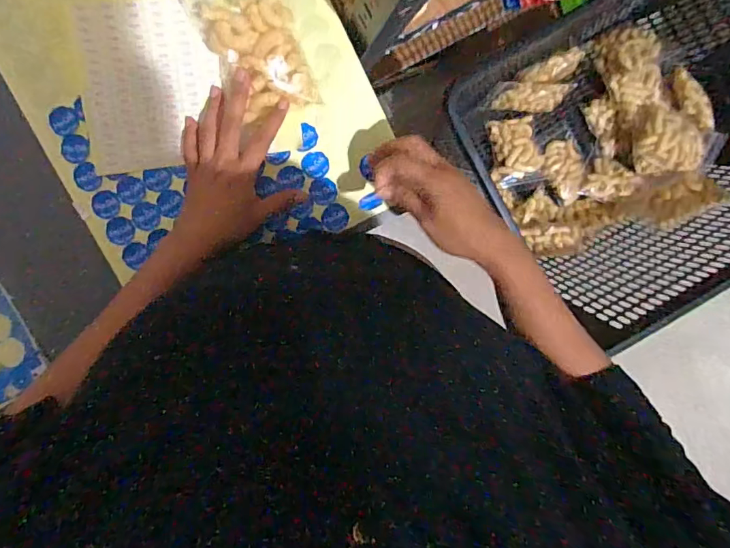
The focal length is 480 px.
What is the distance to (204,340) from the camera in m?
0.45

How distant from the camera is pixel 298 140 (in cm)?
46.8

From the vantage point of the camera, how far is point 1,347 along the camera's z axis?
459 mm

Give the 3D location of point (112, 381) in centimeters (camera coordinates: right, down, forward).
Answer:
(-21.8, 9.1, 40.4)

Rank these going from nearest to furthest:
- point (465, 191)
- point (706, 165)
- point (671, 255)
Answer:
point (465, 191), point (671, 255), point (706, 165)

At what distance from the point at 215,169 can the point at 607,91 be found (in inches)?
29.06

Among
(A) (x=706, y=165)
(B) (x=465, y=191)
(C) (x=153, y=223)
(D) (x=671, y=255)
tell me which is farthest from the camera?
(A) (x=706, y=165)

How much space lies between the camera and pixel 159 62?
0.43 metres

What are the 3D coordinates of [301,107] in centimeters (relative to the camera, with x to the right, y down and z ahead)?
(-6.4, -16.7, 45.9)

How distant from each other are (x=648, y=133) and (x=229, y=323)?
740 millimetres

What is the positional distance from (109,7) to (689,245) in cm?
81.9

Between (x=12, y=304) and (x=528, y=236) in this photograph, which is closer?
(x=12, y=304)

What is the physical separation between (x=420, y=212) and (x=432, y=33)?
1.698 ft

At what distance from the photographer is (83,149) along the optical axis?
0.43 meters

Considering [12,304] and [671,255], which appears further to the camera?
[671,255]

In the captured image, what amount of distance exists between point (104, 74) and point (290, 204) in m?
0.22

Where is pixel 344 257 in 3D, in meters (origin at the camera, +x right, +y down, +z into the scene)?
(-0.022, -0.018, 0.492)

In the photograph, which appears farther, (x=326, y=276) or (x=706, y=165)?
(x=706, y=165)

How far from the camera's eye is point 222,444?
0.44 meters

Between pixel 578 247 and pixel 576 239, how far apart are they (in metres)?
0.02

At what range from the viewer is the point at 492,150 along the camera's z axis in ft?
2.82

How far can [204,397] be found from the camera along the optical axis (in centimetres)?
44.3

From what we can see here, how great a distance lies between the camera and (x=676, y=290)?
68.9cm
